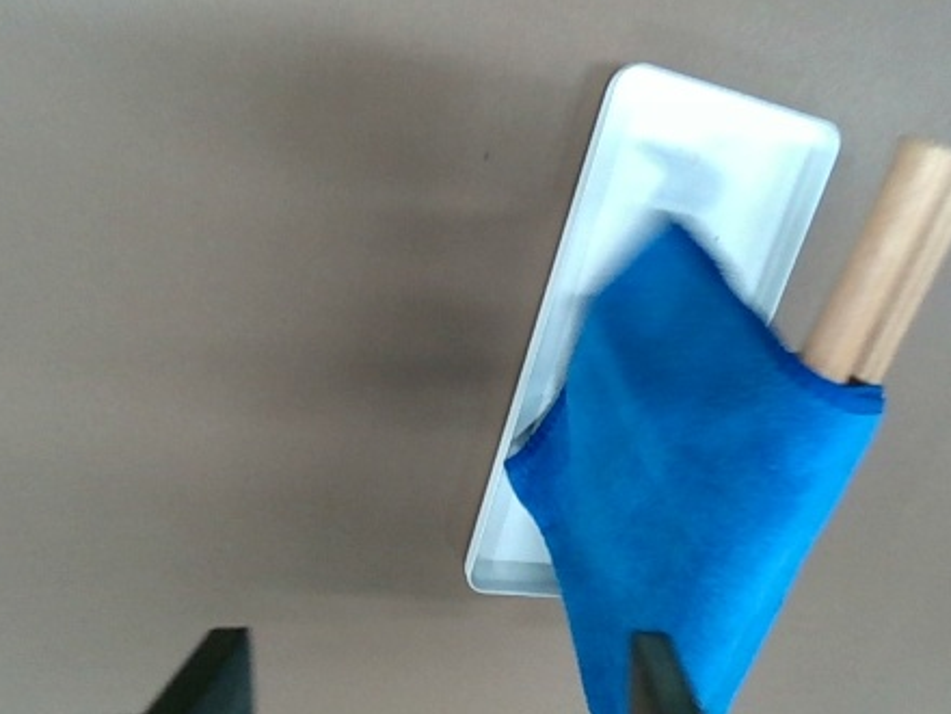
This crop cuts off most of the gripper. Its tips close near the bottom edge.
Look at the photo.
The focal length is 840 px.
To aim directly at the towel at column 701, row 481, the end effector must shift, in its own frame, up.
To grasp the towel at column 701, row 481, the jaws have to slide right.
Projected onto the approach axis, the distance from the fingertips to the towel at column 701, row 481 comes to 10 cm.
